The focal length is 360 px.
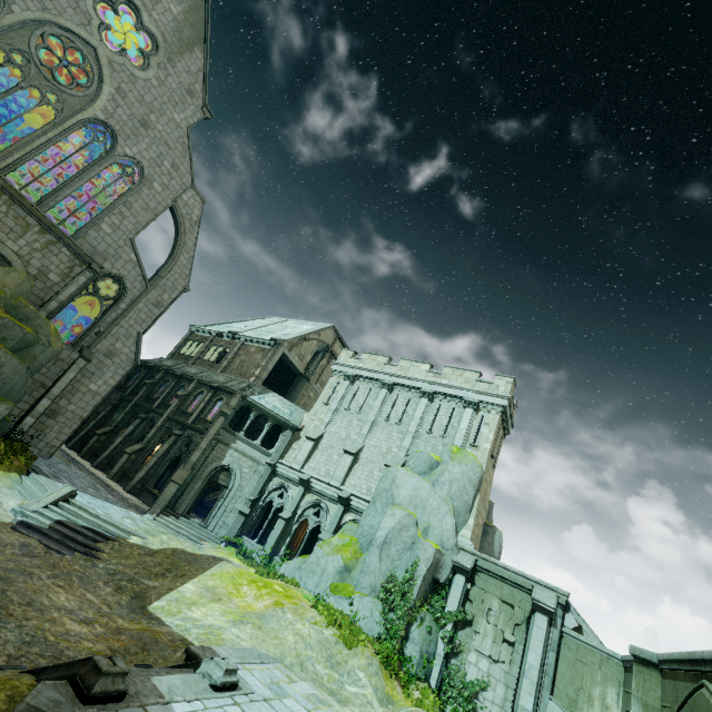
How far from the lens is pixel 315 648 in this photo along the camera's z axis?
12141mm

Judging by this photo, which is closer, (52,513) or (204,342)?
(52,513)

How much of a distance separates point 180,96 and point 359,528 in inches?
1227

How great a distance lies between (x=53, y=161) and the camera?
110 ft

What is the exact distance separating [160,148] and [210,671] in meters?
29.0

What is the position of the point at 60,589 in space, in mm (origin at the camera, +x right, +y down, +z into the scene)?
(-8563, 6757, 10320)

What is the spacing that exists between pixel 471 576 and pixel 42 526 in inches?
714

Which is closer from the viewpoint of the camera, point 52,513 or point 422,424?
point 52,513

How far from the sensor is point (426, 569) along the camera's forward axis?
53.8 feet

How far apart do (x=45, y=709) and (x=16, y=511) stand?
39.8ft

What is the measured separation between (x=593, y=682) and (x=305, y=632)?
11541 millimetres

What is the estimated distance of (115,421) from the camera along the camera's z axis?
29406 millimetres

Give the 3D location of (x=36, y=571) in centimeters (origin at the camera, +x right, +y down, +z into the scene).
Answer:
(-955, 643, 1063)

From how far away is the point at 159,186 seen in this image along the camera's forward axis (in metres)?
24.9

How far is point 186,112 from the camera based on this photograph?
2562cm

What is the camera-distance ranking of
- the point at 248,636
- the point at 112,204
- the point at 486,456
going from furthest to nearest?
the point at 112,204 > the point at 486,456 > the point at 248,636

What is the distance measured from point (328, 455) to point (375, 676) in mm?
13197

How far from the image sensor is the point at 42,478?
1653cm

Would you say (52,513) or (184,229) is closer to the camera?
(52,513)

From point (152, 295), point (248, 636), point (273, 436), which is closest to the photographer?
point (248, 636)

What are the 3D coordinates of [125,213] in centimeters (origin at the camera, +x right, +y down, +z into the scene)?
(-1516, -939, 2338)

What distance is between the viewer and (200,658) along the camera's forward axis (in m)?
8.37

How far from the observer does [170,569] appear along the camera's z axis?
559 inches
